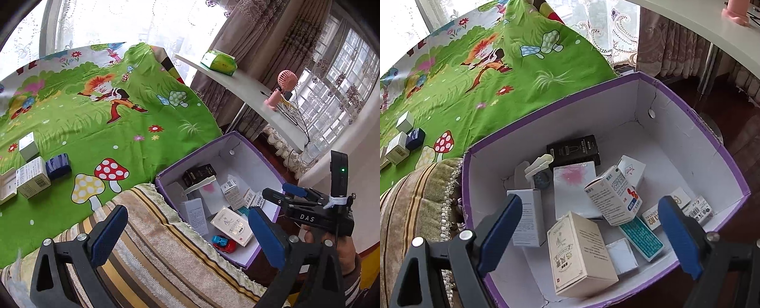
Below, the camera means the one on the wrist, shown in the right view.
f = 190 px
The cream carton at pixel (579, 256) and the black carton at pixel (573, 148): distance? 17.2 cm.
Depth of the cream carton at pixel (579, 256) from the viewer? 18.2 cm.
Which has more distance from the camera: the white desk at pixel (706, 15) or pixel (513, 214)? The white desk at pixel (706, 15).
